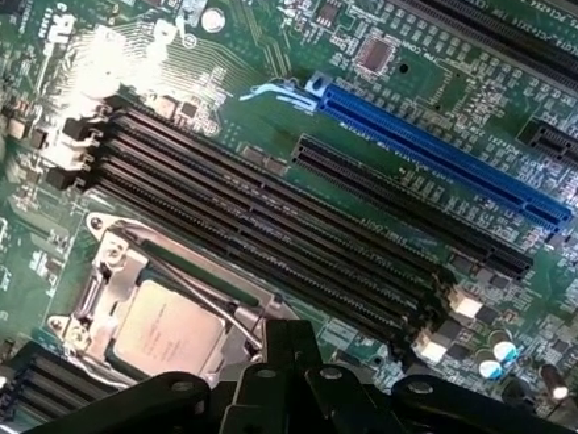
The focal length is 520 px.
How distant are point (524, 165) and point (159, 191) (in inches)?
5.07

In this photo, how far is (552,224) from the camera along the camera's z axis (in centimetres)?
17.4

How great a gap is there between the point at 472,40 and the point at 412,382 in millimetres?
113

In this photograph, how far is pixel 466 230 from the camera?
0.179 meters

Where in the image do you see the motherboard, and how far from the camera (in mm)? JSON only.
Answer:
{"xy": [221, 49], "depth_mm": 178}

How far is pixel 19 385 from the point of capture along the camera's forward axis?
23.1 centimetres

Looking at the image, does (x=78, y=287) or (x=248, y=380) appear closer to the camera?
(x=248, y=380)

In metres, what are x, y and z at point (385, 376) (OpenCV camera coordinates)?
(0.038, 0.064, 0.213)

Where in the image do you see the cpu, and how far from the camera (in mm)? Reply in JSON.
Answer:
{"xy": [166, 339], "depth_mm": 211}

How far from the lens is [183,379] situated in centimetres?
10.6

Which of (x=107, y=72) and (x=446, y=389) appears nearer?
(x=446, y=389)

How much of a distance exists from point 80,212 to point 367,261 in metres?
0.116

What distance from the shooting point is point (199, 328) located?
0.681ft

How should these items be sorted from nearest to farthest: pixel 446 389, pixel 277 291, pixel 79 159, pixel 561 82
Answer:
pixel 446 389, pixel 561 82, pixel 79 159, pixel 277 291

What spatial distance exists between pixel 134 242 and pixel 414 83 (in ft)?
0.396

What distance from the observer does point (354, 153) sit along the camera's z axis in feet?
0.608

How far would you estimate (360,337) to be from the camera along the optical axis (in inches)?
8.20

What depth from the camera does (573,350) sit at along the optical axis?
200mm

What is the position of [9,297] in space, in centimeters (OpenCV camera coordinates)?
(-12.6, 3.7, 22.5)
